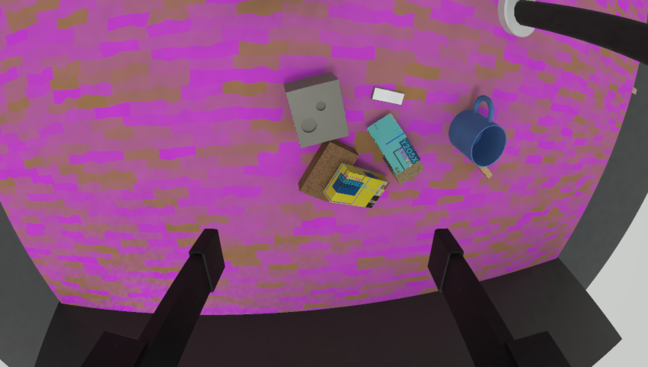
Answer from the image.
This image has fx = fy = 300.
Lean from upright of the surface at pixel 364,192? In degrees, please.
70 deg
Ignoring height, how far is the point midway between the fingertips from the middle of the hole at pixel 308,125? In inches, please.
3 inches
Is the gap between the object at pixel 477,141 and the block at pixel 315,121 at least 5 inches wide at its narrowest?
yes
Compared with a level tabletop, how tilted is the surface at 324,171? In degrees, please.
0 deg
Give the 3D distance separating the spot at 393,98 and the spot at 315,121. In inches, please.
5 inches
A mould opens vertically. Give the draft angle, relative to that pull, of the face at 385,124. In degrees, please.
52 deg
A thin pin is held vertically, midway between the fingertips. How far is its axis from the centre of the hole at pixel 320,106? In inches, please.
2 inches
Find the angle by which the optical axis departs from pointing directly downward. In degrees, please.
34 deg
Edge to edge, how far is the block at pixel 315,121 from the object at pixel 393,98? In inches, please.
2 inches
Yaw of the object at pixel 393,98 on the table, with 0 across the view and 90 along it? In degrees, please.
12 deg
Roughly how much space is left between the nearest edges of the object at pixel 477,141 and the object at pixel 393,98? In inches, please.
4 inches
